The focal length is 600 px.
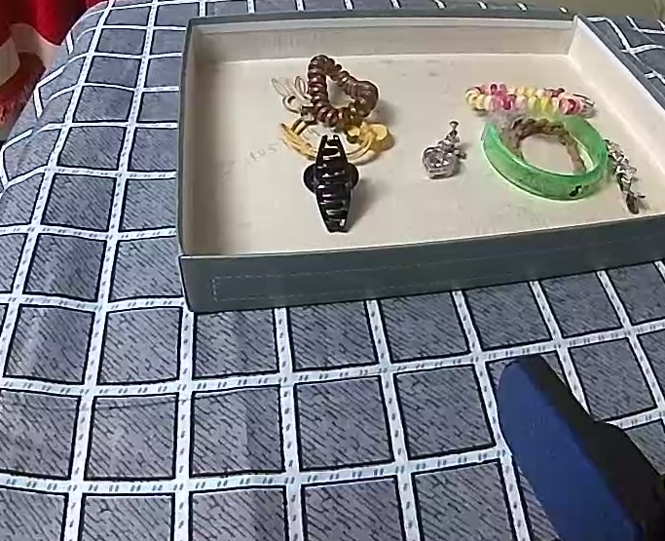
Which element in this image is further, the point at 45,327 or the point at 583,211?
the point at 583,211

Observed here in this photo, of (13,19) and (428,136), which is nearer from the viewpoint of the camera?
(428,136)

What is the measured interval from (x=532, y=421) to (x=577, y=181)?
23.6 cm

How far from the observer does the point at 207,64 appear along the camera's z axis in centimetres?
37.4

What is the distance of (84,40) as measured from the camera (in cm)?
39.0

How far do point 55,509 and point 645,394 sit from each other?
0.777 feet

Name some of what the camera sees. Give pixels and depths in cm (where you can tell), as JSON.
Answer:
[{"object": "shallow grey tray", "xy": [445, 275], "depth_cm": 25.4}, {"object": "pastel coil tie", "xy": [528, 101]}, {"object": "silver charm", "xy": [445, 158], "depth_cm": 31.2}, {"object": "silver hair clip", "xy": [625, 177], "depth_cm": 31.7}, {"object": "brown coil tie", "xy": [338, 95]}, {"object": "green bangle", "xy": [539, 158]}]

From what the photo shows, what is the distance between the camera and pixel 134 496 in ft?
0.642

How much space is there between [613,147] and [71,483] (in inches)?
13.26

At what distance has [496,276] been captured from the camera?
0.863 ft

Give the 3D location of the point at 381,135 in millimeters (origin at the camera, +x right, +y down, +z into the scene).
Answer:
(27, -72, 319)

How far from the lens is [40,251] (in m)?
0.257

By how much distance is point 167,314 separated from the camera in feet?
0.814

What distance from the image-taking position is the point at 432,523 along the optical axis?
0.644 feet

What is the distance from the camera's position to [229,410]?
0.725 feet

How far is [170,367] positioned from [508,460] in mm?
135

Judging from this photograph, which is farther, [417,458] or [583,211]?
[583,211]

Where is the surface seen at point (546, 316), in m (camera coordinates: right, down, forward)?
(0.096, 0.022, 0.258)
